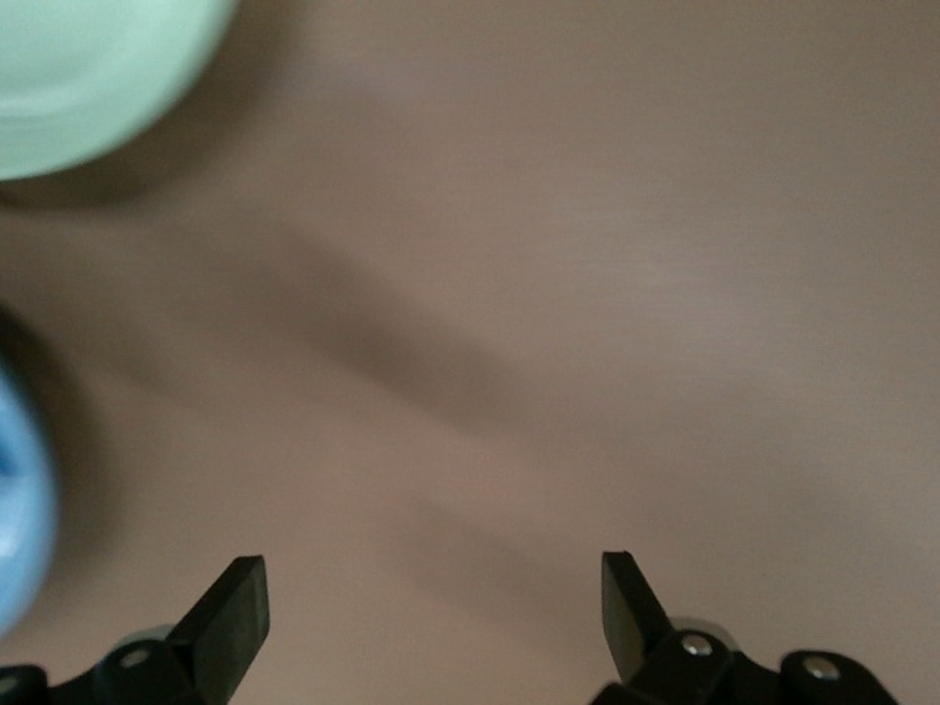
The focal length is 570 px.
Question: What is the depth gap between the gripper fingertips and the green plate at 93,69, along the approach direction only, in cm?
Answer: 5.9

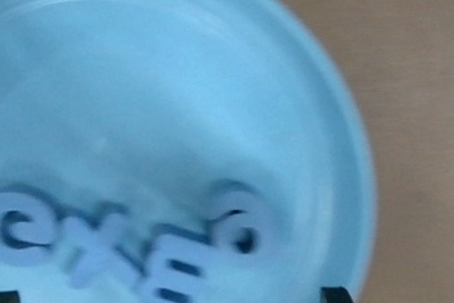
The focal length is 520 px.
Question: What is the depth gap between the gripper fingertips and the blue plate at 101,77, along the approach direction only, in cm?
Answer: 4.9

